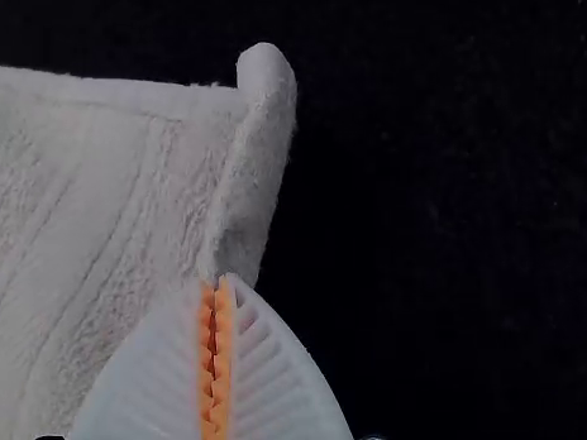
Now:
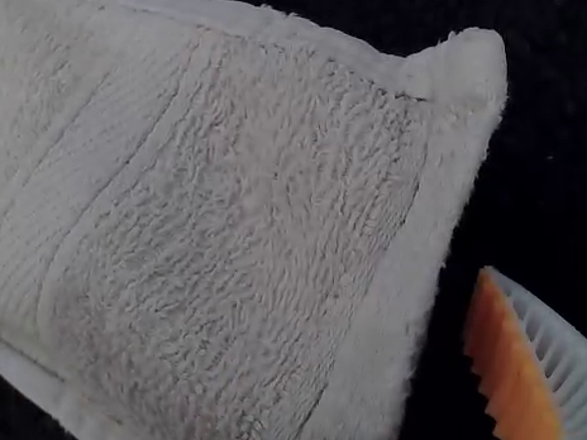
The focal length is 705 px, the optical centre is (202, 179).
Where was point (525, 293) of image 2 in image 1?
on the gripper
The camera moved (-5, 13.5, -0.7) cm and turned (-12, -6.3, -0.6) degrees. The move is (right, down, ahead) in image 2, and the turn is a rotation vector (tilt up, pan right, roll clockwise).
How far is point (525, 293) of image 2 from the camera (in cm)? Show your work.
In image 1: it moves with the camera, so can't triangulate
Depth ~ 10.6 cm
